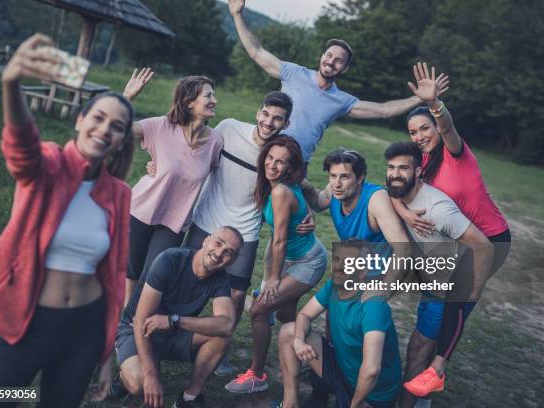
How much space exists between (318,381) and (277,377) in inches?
27.1

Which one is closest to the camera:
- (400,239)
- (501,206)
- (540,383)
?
(400,239)

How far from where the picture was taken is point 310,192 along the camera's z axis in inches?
171

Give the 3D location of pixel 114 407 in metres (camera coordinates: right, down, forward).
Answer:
(-1.11, 1.43, 3.45)

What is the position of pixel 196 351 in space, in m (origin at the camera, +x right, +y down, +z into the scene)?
(-0.56, 1.09, 3.61)

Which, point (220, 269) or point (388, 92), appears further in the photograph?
point (388, 92)

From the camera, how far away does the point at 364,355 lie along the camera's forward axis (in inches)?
129

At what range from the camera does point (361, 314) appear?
3.44 metres

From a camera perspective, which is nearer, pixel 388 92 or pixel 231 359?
pixel 231 359

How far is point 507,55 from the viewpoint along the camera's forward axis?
32713 mm

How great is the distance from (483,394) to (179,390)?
9.58 ft

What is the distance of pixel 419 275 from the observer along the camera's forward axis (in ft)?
13.2

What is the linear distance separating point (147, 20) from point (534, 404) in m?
12.5

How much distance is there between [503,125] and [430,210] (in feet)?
110

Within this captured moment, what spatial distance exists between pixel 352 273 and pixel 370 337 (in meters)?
0.54

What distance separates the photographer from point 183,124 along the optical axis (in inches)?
155

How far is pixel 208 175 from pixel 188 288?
1.04 m

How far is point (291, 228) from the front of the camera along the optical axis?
12.8 ft

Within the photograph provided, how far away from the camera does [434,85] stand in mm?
3998

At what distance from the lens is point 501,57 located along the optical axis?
32873 mm

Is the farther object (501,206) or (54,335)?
(501,206)

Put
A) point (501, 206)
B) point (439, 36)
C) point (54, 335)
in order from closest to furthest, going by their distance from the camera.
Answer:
1. point (54, 335)
2. point (501, 206)
3. point (439, 36)

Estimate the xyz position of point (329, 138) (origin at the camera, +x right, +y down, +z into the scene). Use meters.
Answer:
(2.46, -2.80, 20.87)
